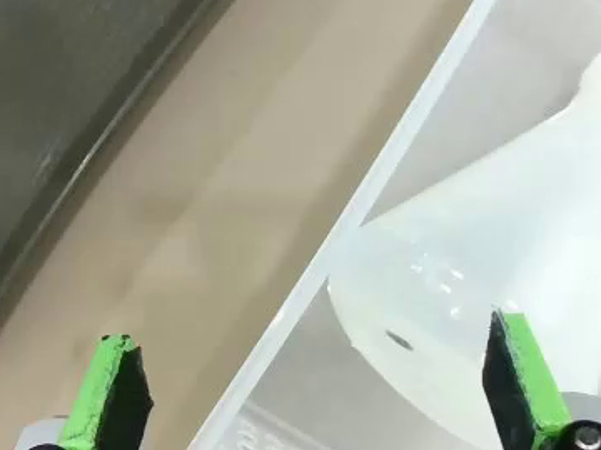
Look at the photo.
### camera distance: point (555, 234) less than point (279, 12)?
Yes

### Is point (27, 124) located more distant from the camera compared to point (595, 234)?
Yes

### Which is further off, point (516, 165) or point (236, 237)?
Point (236, 237)

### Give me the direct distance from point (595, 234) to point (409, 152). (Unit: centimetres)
8.9 cm

